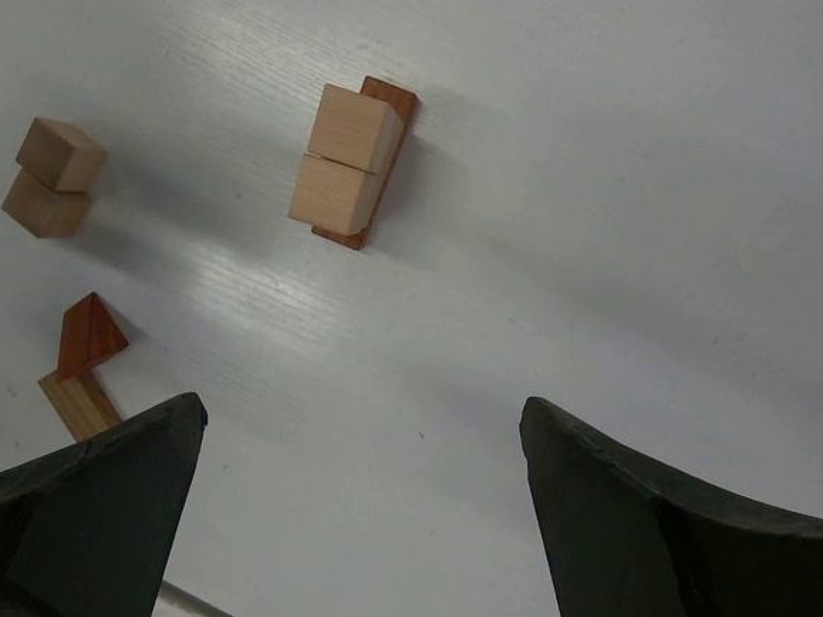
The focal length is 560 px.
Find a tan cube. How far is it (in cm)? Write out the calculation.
Position in the image: (60, 155)
Opposite edges: (46, 184), (75, 127)
Span in pixels = sqrt((75 - 46)**2 + (184 - 127)**2) = 64 px
True span ~ 3.9 cm
Distance from the camera = focal length * true span / span in pixels = 560 * 3.9 / 64 = 34.1 cm
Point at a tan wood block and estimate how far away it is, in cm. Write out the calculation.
Position in the image: (357, 128)
Opposite edges: (346, 163), (367, 95)
Span in pixels = sqrt((367 - 346)**2 + (163 - 95)**2) = 71 px
True span ~ 3.0 cm
Distance from the camera = focal length * true span / span in pixels = 560 * 3.0 / 71 = 23.7 cm
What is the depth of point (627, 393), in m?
0.324
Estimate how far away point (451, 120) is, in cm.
30.6
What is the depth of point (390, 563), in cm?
37.5
